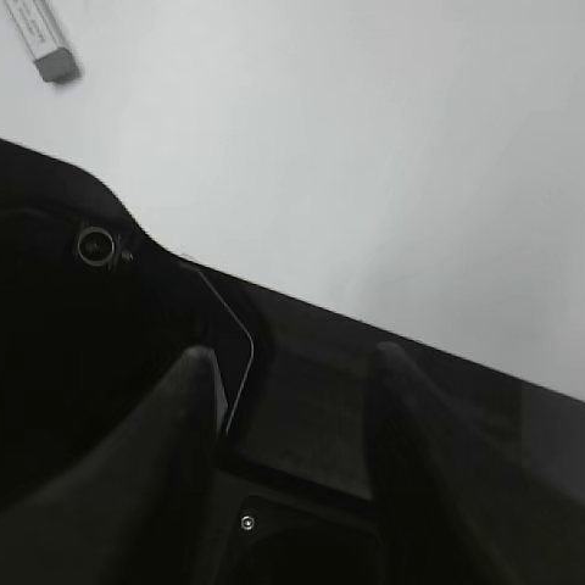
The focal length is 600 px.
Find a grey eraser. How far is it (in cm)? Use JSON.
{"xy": [55, 61], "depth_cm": 26.1}
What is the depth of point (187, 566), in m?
0.094
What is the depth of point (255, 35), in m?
0.272
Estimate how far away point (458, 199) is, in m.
0.280
